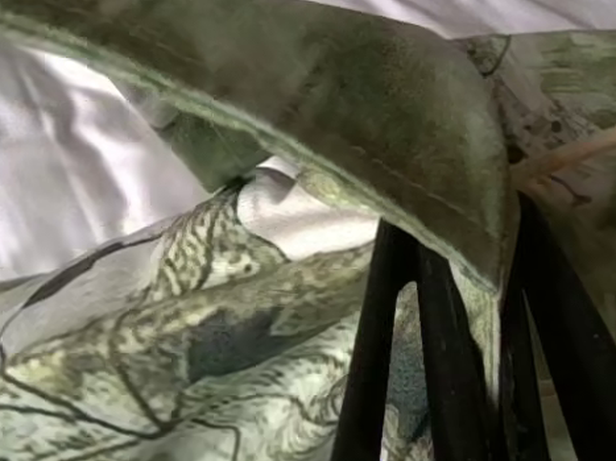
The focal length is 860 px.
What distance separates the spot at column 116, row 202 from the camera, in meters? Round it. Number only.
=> 0.41
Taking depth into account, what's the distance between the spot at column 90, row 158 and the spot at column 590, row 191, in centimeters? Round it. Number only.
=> 26
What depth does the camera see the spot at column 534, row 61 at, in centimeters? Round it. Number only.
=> 48
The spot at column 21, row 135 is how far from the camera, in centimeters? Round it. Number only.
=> 42
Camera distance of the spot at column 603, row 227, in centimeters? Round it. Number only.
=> 44
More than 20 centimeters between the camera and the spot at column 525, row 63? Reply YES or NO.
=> YES
